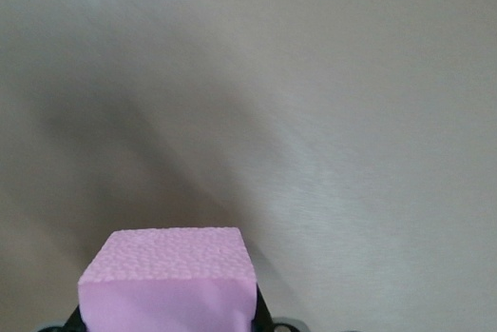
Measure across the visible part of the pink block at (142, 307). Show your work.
Actual size ≈ 5.7 cm
Opposite edges: (80, 307), (255, 307)
Size in the image = 255 - 80 = 175 px
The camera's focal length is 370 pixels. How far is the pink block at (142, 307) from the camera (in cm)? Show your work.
Distance from the camera = focal length * actual size / size in the image = 370 * 5.7 / 175 = 12.1 cm
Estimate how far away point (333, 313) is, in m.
0.197
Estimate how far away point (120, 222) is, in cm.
20.1
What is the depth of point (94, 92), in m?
0.197
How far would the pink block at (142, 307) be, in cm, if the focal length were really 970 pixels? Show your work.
Distance from the camera = focal length * actual size / size in the image = 970 * 5.7 / 175 = 31.6 cm
